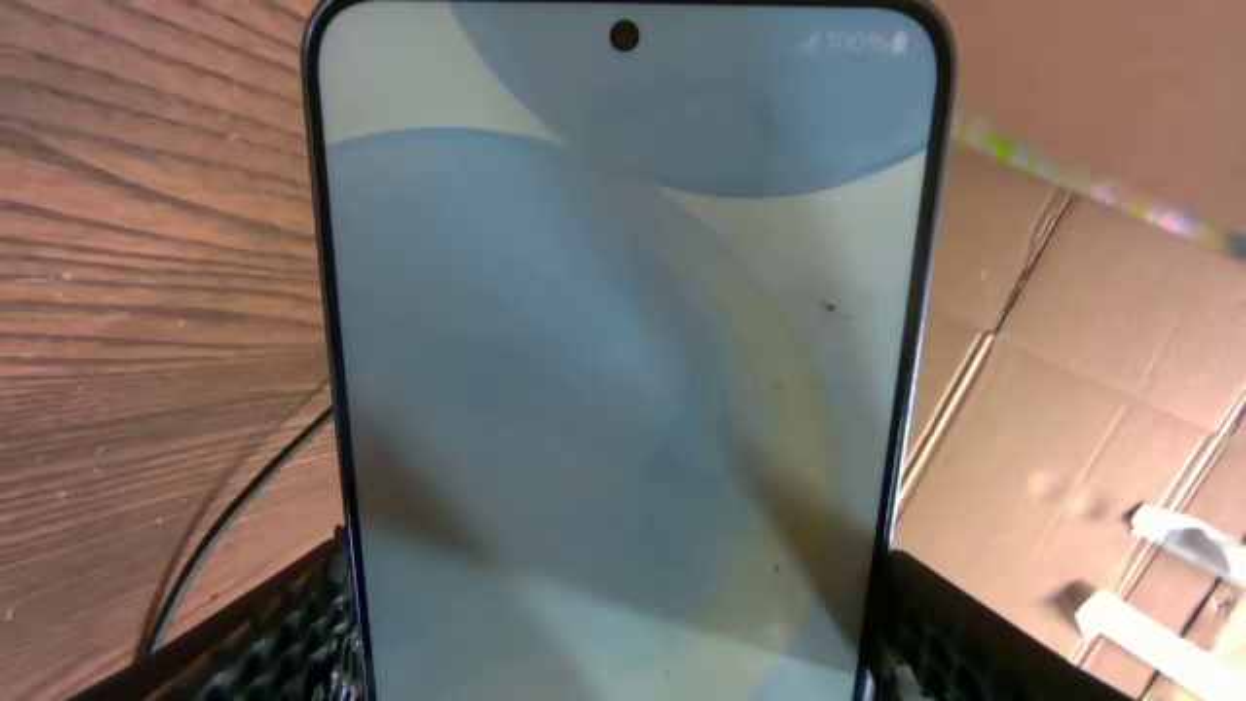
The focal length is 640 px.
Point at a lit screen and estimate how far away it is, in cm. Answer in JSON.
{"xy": [623, 370], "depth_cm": 8.1}
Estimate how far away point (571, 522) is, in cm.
8.5
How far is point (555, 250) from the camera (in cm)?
7.8
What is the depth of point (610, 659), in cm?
9.0
